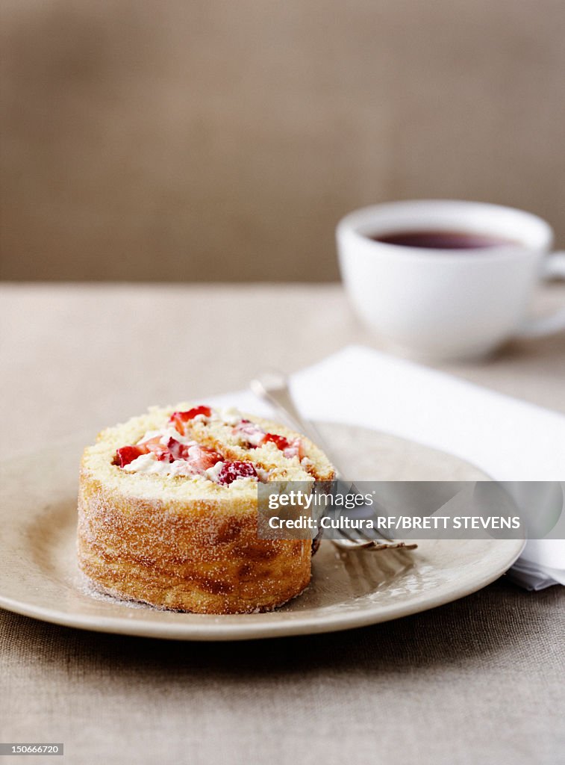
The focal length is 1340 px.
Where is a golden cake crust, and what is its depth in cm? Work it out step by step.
Location: (180, 536)
Opposite edges: (80, 492), (304, 586)
Size in pixels = √((304 − 80)² + (586 − 492)²) = 243 px
Actual size ≈ 7.6 cm
Depth = focal length × actual size / size in pixels = 1340 × 7.6 / 243 = 41.9 cm
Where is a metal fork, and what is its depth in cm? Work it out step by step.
Location: (289, 412)
Opposite edges: (263, 373), (380, 549)
Size in pixels = √((380 − 263)² + (549 − 373)²) = 211 px
Actual size ≈ 8.5 cm
Depth = focal length × actual size / size in pixels = 1340 × 8.5 / 211 = 54.0 cm
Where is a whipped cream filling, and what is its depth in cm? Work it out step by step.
Location: (198, 455)
Opposite edges: (119, 450), (298, 444)
Size in pixels = √((298 − 119)² + (450 − 444)²) = 179 px
Actual size ≈ 5.9 cm
Depth = focal length × actual size / size in pixels = 1340 × 5.9 / 179 = 44.2 cm
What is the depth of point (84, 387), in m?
0.633
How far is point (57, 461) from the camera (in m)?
0.489
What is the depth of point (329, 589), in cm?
43.2
